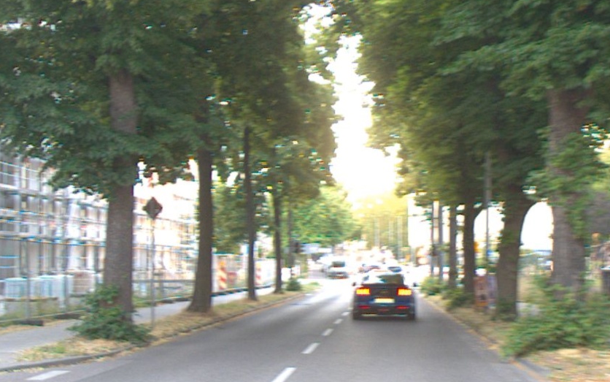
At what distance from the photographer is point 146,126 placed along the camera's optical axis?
2520cm

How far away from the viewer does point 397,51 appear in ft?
115

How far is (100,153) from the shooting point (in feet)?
76.0

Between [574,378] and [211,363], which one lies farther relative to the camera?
[211,363]

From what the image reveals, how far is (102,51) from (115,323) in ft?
16.7

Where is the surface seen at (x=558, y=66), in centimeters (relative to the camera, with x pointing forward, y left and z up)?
(1770, -382, 177)

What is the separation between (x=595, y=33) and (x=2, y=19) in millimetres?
10978

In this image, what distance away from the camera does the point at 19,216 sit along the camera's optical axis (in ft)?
183

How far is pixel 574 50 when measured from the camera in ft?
58.5

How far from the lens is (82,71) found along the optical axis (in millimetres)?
24612

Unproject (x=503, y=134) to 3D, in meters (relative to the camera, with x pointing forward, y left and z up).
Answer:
(28.02, -4.73, 1.29)

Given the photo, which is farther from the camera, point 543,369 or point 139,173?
point 139,173

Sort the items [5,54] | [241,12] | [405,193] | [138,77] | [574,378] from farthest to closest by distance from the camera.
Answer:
1. [405,193]
2. [241,12]
3. [138,77]
4. [5,54]
5. [574,378]

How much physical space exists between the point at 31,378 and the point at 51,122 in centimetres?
761

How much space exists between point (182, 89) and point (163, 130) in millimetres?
2000

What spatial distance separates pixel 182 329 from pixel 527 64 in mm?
13356

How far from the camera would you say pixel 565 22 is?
18094 mm

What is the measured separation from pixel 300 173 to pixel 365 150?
27.8ft

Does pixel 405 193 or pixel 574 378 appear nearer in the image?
pixel 574 378

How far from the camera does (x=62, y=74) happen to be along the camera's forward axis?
24.1 m

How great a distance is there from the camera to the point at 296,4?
3099 centimetres

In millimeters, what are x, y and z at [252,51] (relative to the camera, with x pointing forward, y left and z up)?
(32084, 1407, 3584)

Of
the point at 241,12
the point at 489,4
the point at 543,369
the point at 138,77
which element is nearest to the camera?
the point at 543,369
